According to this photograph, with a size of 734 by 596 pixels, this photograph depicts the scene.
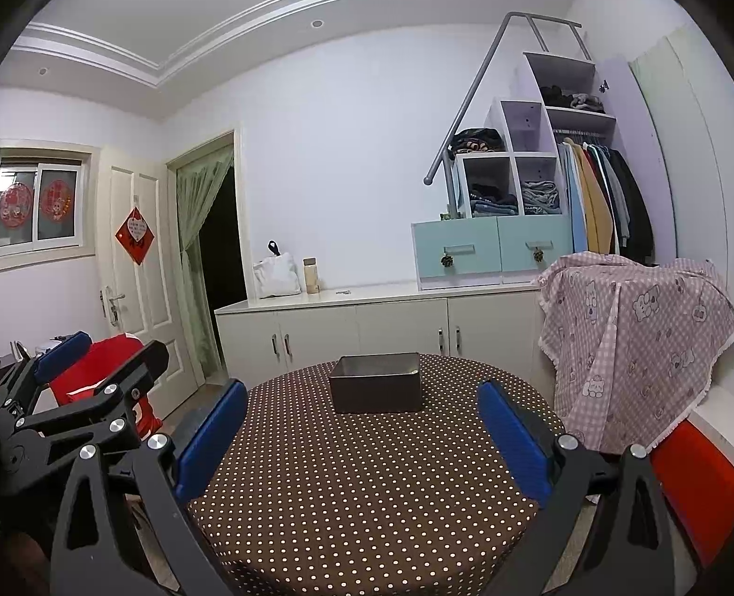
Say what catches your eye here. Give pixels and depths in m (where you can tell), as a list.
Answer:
- white cabinet [364, 331]: 1.204 m
- pink checked cloth [635, 340]
- brown polka-dot cloth [355, 485]: 0.278 m
- dark rectangular open-topped box [375, 389]: 0.430 m

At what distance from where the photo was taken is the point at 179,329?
2.024m

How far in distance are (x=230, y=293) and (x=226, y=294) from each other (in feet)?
0.196

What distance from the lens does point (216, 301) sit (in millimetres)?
2394

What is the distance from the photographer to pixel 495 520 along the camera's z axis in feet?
0.636

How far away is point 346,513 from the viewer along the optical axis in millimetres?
234

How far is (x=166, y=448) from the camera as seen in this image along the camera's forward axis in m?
0.063

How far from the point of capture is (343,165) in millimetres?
1571

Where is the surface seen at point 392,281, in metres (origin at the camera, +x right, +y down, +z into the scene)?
(0.142, -0.093, 1.610)

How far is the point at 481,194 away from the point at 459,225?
203mm

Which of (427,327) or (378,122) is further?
(378,122)

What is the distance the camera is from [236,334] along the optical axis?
1353 mm

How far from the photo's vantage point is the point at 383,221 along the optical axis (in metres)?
1.569

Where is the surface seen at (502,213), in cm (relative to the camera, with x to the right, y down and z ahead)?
(57.7, -36.2, 111.4)

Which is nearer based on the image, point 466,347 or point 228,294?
point 466,347

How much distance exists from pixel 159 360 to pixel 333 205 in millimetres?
1600

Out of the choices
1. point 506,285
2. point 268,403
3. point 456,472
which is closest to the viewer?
point 456,472

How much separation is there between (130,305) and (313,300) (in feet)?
4.415
